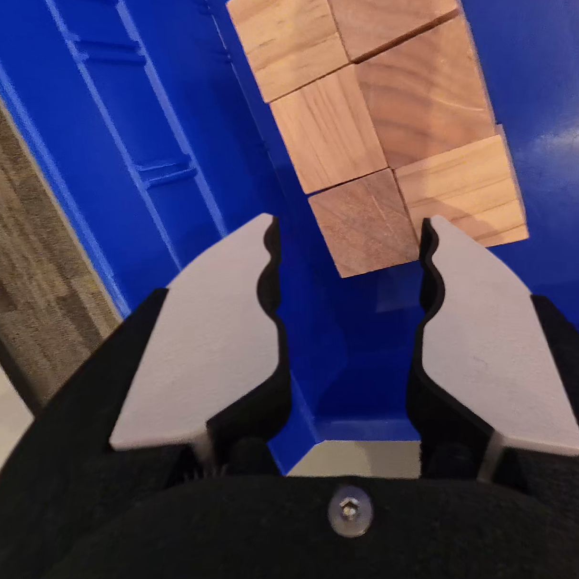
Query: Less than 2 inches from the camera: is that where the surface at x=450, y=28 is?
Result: no
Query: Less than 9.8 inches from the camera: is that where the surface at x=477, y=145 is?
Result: yes
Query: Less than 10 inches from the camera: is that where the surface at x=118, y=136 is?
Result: yes
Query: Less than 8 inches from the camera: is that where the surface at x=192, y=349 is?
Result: yes
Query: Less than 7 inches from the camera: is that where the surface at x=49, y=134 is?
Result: yes
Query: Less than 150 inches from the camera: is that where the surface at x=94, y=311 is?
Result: yes
